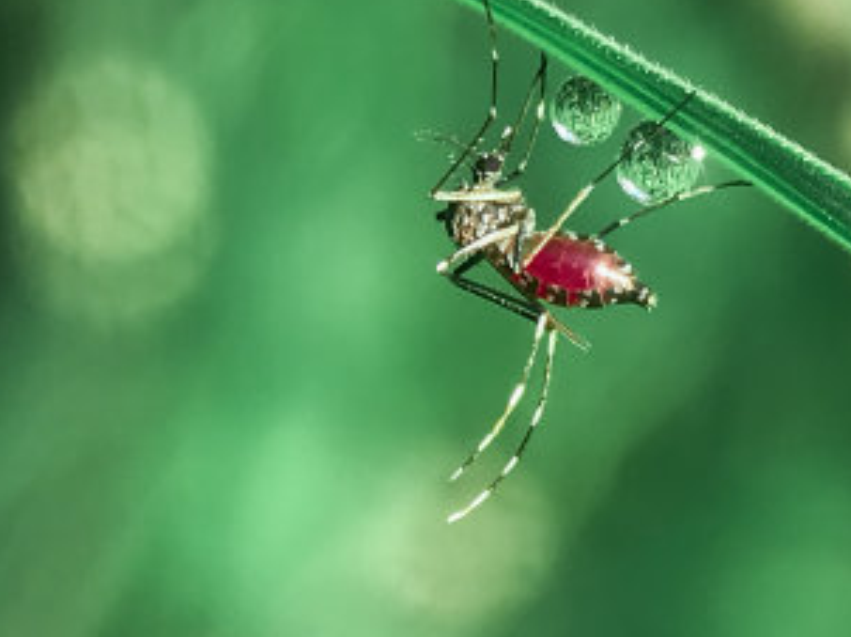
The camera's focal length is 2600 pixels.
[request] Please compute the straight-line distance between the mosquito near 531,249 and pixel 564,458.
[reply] Estimated: 7 millimeters.
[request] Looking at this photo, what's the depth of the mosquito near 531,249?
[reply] The camera is 55 millimeters from the mosquito near 531,249.
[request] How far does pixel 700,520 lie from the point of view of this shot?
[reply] Roughly 61 millimeters.
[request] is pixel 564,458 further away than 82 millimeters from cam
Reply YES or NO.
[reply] NO
